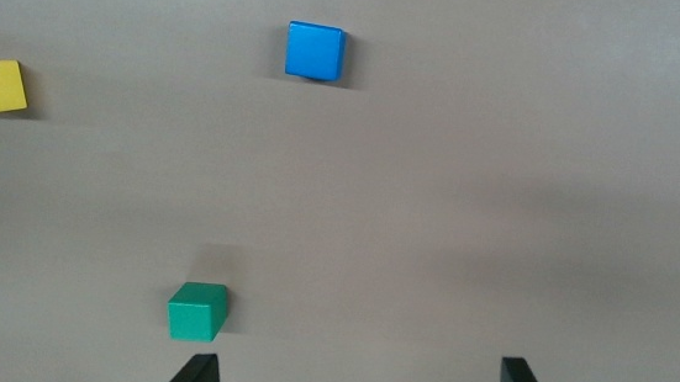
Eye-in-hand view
### Jaw opening for the green cube near (198, 307)?
0.064 m

### How wide is the blue block near (315, 46), for grasping purposes?
0.052 m

### How much distance lies between the blue block near (315, 46) and the green cube near (198, 307), point to point?
0.317 m

